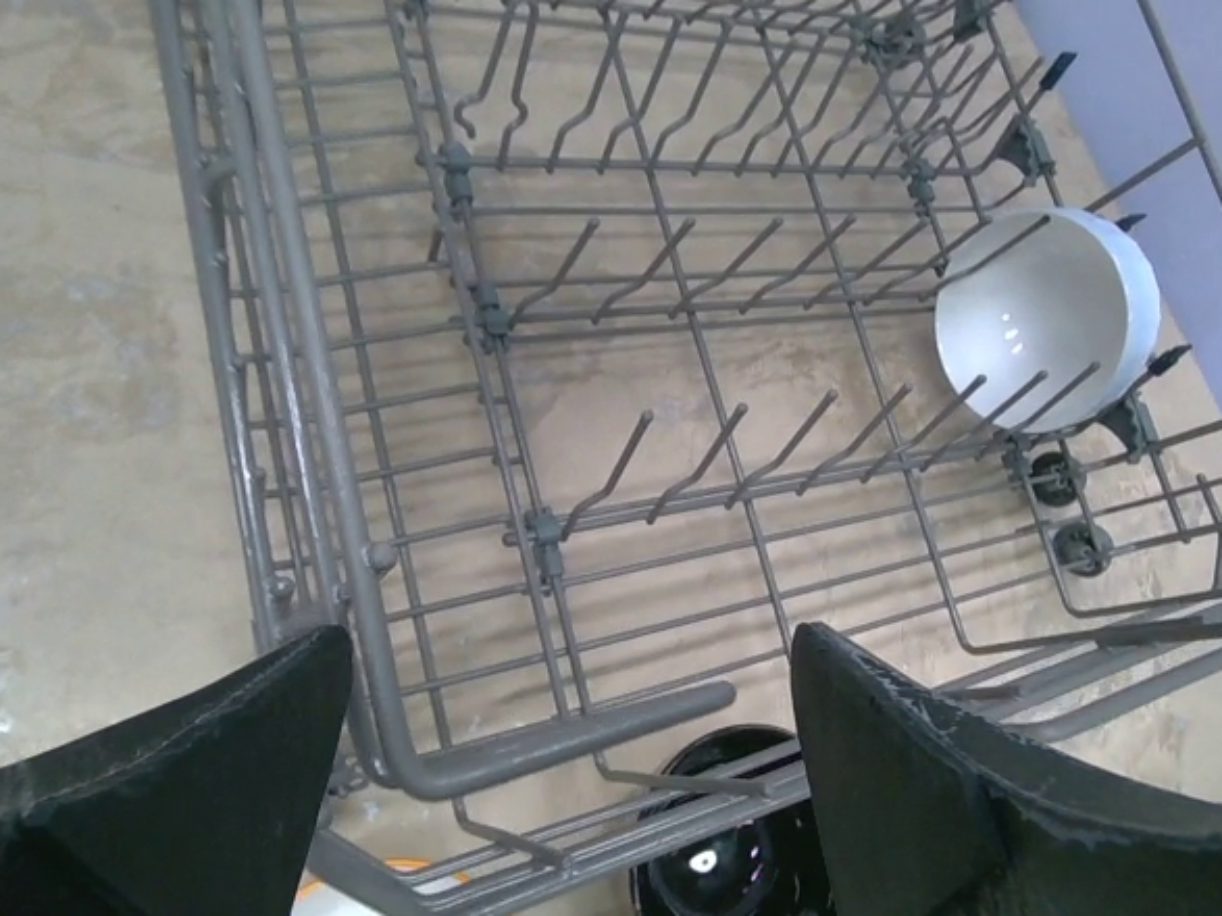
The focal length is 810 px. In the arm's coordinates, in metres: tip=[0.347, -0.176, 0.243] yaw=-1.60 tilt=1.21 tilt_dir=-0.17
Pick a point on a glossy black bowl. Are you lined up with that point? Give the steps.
Glossy black bowl: at (735, 914)
Going straight down, the gripper lands at: (398, 732)
Gap right in the picture: about 0.147 m
Gap up in the picture: about -0.075 m
Picture right, in the arm's axes = (cos(yaw), sin(yaw)) = (cos(-1.60), sin(-1.60)) = (-0.029, -1.000)
Picture up, in the arm's axes = (-sin(yaw), cos(yaw)) = (1.000, -0.029)
Move = gap right * picture right + gap up * picture up = 0.147 * (-0.029, -1.000) + (-0.075) * (1.000, -0.029) = (-0.079, -0.145) m
Target = tip + move = (0.347, -0.176) + (-0.079, -0.145) = (0.268, -0.321) m
Distance to move = sqrt((-0.079)^2 + (-0.145)^2) = 0.165 m
Lined up (within 0.02 m)? 0.165 >= 0.02, so no
